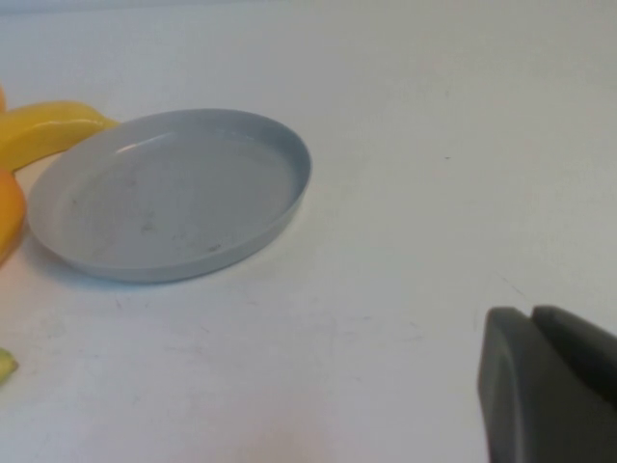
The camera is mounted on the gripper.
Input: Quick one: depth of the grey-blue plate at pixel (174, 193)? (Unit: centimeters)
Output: About 42.3 centimeters.
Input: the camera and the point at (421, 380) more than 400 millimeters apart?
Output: No
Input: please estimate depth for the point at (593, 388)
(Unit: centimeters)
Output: About 8.6 centimeters from the camera.
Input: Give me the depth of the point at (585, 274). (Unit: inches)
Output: Maybe 13.3 inches.
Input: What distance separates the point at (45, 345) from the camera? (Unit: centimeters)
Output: About 31.8 centimeters from the camera.
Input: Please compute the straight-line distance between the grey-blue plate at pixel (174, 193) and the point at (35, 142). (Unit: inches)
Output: About 5.2 inches, straight-line.
